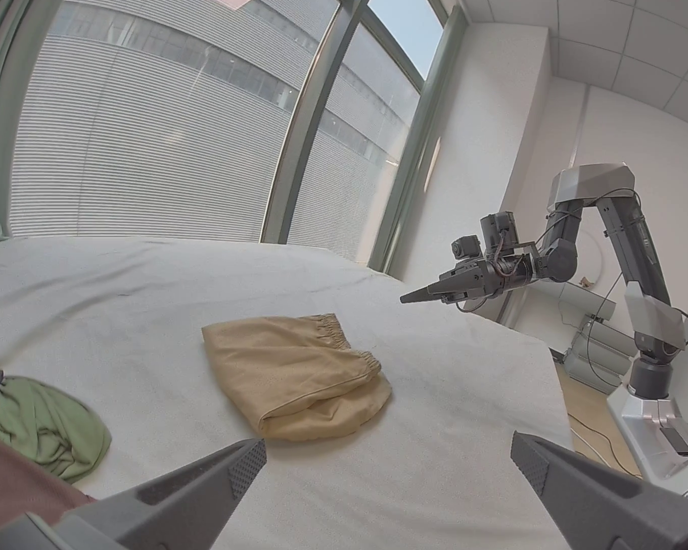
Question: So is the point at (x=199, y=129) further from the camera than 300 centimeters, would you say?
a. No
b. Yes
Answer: a. No

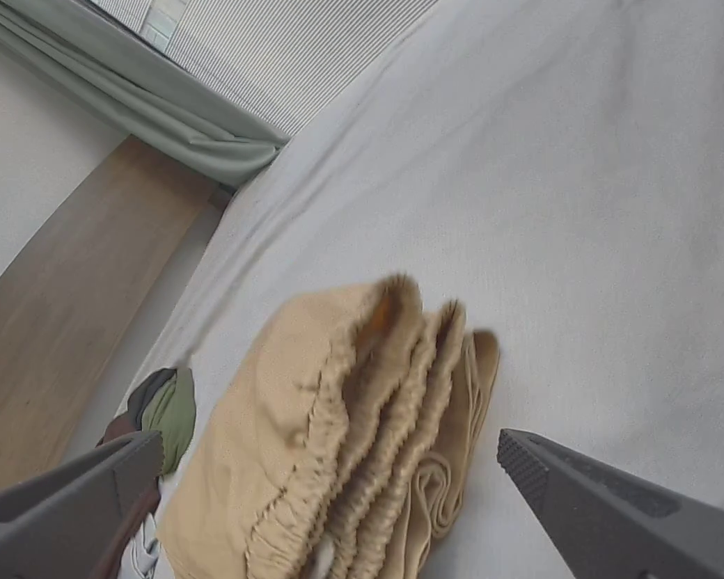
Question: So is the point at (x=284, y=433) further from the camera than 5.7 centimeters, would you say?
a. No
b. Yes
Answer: b. Yes

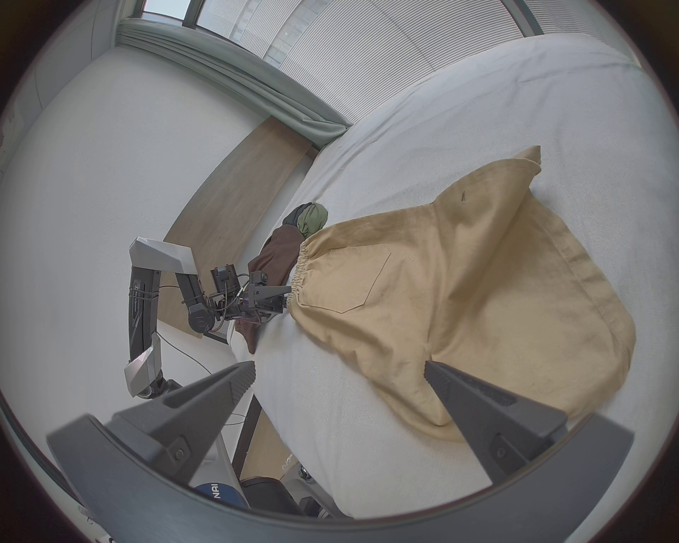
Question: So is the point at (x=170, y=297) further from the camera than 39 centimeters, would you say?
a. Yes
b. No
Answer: a. Yes

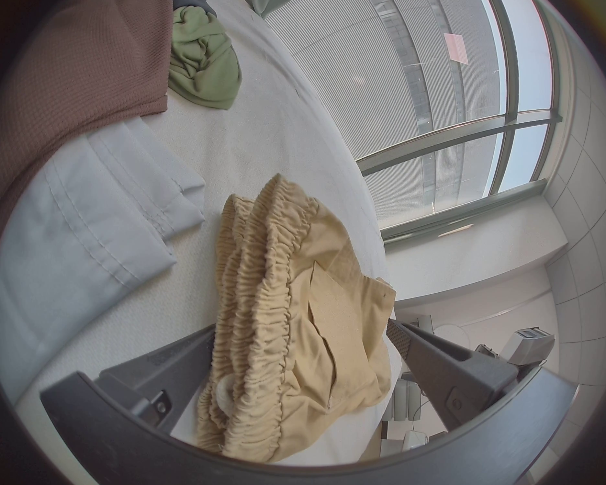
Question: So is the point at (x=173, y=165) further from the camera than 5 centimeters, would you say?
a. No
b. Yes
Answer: b. Yes

